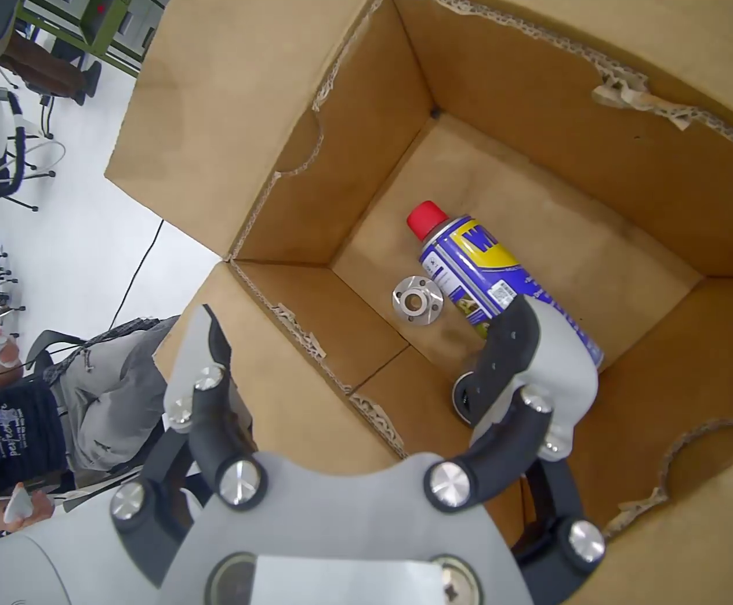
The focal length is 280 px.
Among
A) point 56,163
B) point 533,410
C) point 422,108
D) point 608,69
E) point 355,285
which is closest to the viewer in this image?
point 533,410

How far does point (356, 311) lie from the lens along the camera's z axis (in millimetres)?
304

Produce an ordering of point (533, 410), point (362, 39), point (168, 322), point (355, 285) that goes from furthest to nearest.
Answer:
point (168, 322)
point (355, 285)
point (362, 39)
point (533, 410)

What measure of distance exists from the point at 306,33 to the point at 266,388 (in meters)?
0.245

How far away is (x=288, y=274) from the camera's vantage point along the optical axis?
26.9cm

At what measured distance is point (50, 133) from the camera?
1901 millimetres

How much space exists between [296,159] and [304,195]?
36 mm

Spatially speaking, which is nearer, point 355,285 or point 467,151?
point 467,151

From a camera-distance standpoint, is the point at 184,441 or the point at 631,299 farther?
the point at 631,299

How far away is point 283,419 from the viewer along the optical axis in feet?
0.650

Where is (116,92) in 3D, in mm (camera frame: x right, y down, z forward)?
(-1626, -1368, 1564)

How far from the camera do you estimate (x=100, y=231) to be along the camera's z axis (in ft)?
5.313

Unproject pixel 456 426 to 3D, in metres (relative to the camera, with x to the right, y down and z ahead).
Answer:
(0.076, 0.109, 0.246)

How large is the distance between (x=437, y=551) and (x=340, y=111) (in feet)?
0.808

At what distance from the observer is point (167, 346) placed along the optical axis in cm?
23.9

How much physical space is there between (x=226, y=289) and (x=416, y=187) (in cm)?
22.1

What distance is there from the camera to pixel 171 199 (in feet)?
0.676

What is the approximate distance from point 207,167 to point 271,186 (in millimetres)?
49

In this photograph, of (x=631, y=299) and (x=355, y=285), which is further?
(x=355, y=285)

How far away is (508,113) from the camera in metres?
0.210

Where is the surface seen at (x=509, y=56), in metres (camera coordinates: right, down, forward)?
(0.084, -0.143, 0.152)

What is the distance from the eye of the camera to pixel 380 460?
176mm

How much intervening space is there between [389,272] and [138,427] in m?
0.825
